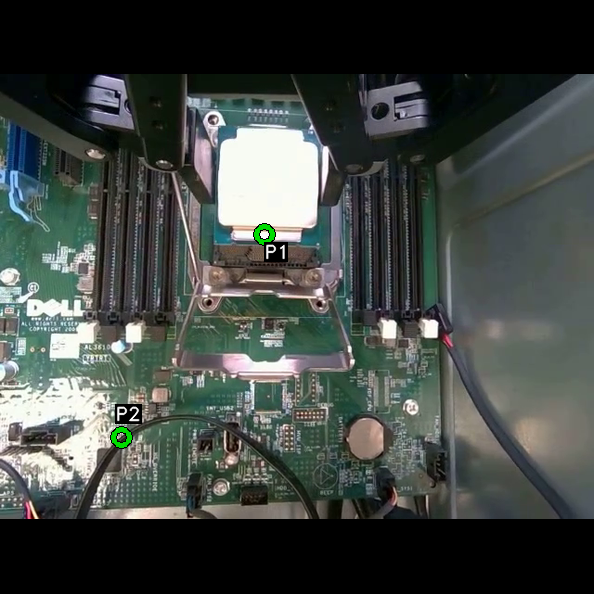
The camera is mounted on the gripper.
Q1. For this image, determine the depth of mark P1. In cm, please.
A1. 15.3 cm

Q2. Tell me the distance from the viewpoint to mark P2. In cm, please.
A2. 16.0 cm

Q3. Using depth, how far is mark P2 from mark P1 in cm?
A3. 11.0 cm

